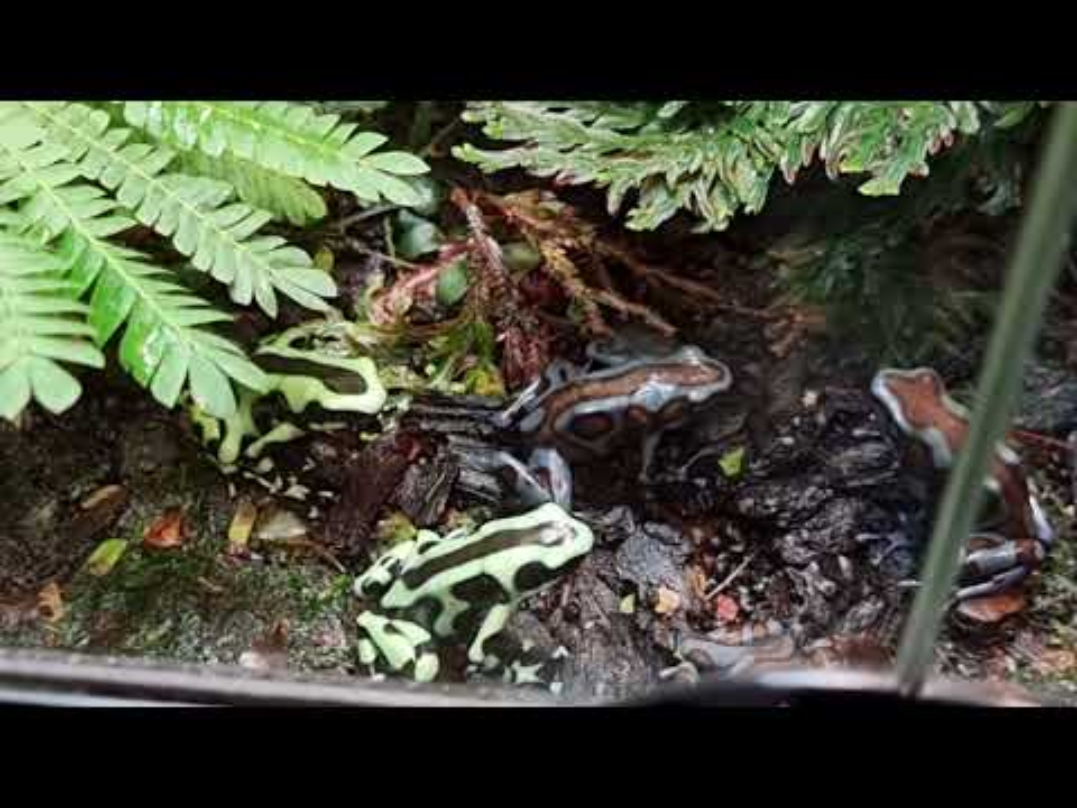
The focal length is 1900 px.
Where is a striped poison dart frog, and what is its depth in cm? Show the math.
Position in the image: (1001, 481)
Opposite edges: (905, 371), (1026, 575)
Apparent size = √((1026 - 905)² + (575 - 371)²) = 237 px
Physical size ≈ 3.8 cm
Depth = focal length × physical size / apparent size = 1900 × 3.8 / 237 = 30.5 cm
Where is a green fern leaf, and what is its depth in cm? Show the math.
Position in the image: (189, 212)
Opposite edges: (28, 104), (324, 306)
Apparent size = √((324 - 28)² + (306 - 104)²) = 358 px
Physical size ≈ 6.1 cm
Depth = focal length × physical size / apparent size = 1900 × 6.1 / 358 = 32.4 cm
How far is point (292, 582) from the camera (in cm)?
31.3
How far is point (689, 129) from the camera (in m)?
0.34
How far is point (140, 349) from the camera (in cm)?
30.9
